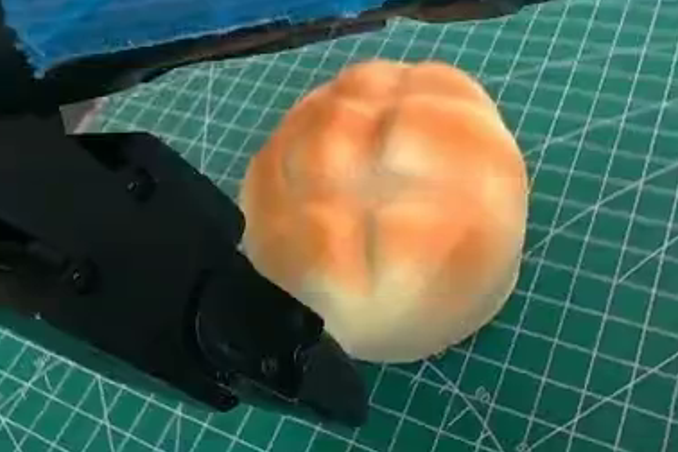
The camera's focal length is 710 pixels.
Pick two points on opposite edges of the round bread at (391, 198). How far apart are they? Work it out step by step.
Actual size ≈ 6.9 cm
Edges: (296, 103), (500, 307)
Size in pixels = sqrt((500 - 296)^2 + (307 - 103)^2) = 288 px
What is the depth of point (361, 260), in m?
0.148
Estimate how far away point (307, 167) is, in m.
0.159
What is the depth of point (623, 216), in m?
0.186
